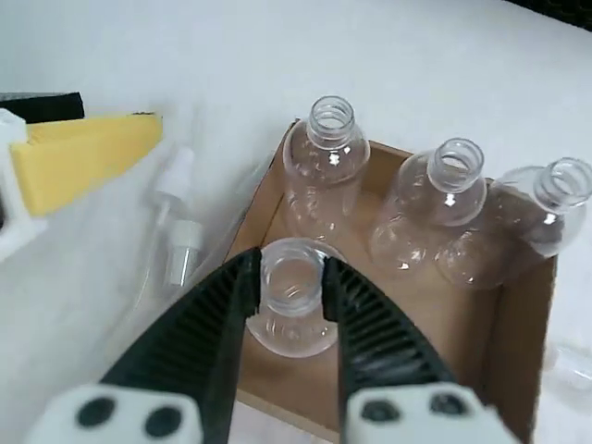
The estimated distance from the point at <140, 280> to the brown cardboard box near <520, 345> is 22 cm.
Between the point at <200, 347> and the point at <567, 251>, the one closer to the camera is the point at <200, 347>.
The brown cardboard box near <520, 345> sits 22 cm from the camera.
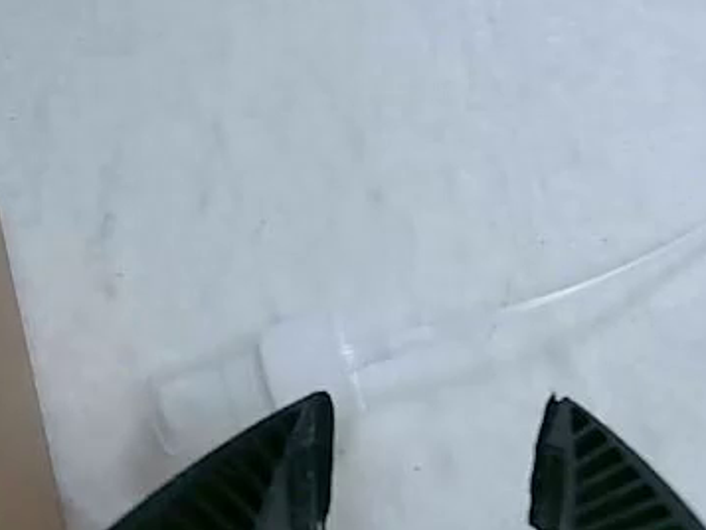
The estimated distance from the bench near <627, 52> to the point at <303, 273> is 11 cm.
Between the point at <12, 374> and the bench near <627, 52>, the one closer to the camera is the point at <12, 374>.
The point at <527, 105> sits 25 cm from the camera.
